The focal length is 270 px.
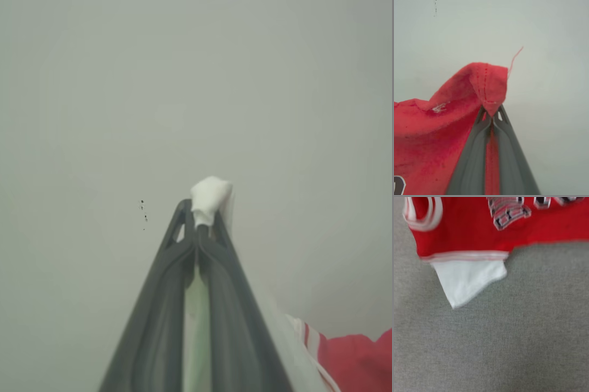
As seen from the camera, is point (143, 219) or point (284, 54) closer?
point (143, 219)

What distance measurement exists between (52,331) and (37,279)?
89 mm

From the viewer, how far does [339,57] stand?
0.589 metres

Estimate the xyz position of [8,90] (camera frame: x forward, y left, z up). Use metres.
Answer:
(0.456, 0.322, 0.182)

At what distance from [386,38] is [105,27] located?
0.654 metres

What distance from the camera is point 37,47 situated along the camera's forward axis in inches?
18.41

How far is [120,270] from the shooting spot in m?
0.478

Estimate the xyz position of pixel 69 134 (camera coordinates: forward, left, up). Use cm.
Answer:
(47.0, 22.1, 10.9)

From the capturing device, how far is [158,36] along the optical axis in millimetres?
509

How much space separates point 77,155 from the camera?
47.1 centimetres

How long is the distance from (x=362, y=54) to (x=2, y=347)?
0.905 metres

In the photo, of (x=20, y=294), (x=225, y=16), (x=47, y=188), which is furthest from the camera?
(x=225, y=16)

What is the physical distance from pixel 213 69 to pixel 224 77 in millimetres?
27

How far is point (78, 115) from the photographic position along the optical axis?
47.5 cm

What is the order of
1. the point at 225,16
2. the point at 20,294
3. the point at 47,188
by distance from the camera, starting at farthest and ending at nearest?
the point at 225,16 → the point at 47,188 → the point at 20,294

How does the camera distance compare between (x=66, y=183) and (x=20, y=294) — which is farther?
(x=66, y=183)

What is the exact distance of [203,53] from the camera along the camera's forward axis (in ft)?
1.726

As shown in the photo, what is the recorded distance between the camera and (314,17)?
57.7cm

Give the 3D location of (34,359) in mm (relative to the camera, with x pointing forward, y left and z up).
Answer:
(416, 249, -252)

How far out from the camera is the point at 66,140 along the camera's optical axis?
469 mm

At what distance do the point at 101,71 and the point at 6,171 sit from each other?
238mm

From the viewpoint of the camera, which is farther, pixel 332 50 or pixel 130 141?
pixel 332 50

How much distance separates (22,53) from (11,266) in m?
0.364
